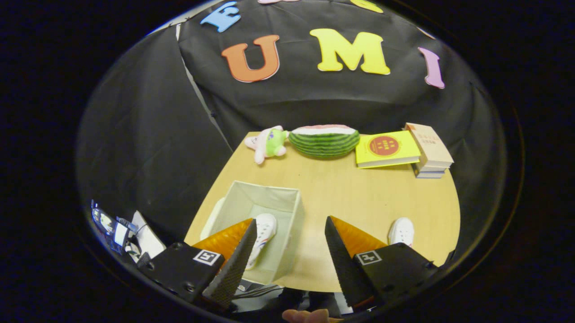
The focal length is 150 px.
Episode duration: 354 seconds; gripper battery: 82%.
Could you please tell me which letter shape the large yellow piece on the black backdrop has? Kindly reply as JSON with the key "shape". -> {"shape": "letter M"}
In three-dimensional space, how far apart are the yellow book at (387, 148) and the wooden table at (359, 197)? Give it in centimetres. Digits only. -> 25.3
The spot at pixel (313, 98) is how far from the camera? Give it in centimetres. Digits only. -> 61.5
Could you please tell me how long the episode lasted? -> 354 seconds
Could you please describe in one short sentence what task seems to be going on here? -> White shoes seem to be getting put into or taken out of an open box on the table.
depth of the storage box at (288, 211)
Give it in centimetres. Digits only. -> 44.2
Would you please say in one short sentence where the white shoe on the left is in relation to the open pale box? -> The white shoe on the left is in the open pale box.
